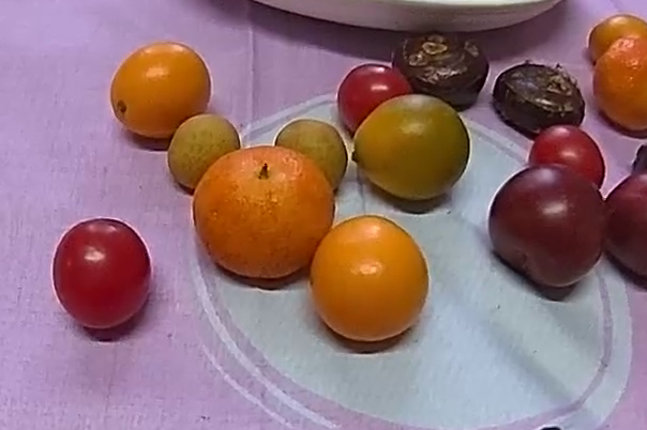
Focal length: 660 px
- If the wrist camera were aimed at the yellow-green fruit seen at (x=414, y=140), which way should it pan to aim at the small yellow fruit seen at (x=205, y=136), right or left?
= left
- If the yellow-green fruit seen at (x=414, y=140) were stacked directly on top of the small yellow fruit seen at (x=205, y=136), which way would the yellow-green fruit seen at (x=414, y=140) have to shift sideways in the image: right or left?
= left
